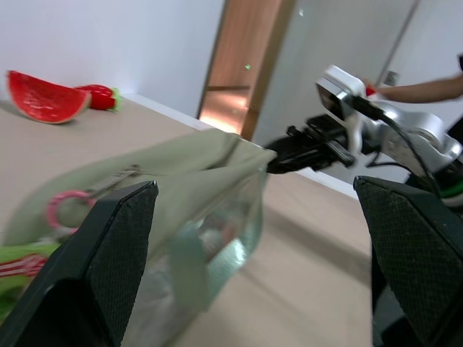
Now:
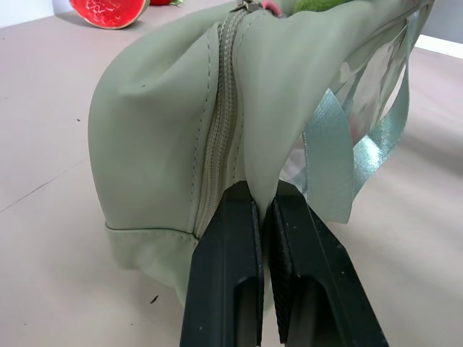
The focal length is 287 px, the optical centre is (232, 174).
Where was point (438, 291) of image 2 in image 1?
out of view
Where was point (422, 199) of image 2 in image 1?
[280, 294]
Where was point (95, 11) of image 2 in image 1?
[32, 106]
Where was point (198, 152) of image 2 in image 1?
hidden
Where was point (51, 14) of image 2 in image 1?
out of view
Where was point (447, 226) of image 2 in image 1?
[294, 317]
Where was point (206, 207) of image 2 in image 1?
hidden
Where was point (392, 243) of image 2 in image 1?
[248, 329]
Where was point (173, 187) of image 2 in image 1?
hidden
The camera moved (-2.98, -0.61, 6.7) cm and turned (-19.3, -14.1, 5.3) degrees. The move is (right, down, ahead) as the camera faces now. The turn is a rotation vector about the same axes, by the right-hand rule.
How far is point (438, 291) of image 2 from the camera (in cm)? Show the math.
In image 1: out of view, so can't triangulate
Depth by eye ≈ 19.0 cm
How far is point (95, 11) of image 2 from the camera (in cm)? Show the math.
In image 1: (32, 106)
Lens distortion: too large to triangulate
Depth by eye ≈ 47.9 cm
